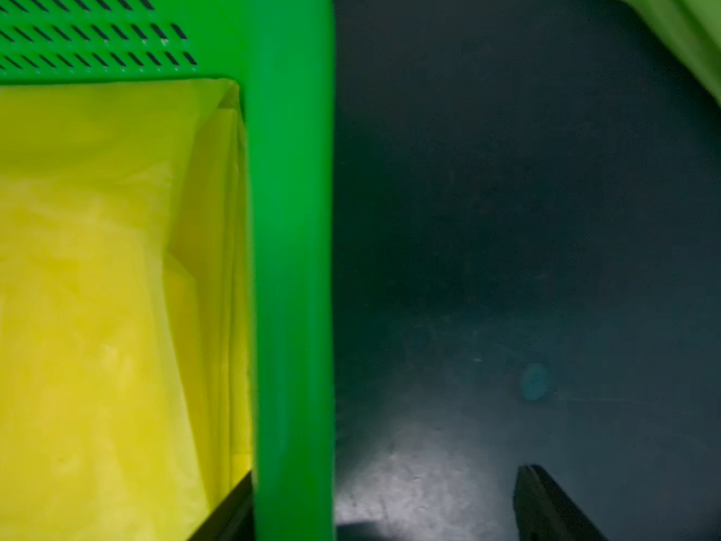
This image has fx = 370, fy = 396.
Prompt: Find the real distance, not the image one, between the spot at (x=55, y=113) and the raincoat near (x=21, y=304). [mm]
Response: 69 mm

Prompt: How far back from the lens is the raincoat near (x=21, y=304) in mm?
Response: 141 mm

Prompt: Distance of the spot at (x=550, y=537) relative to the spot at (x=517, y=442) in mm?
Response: 97 mm

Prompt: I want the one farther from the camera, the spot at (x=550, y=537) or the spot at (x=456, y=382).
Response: the spot at (x=456, y=382)

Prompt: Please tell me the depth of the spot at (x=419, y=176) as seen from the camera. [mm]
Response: 162 mm

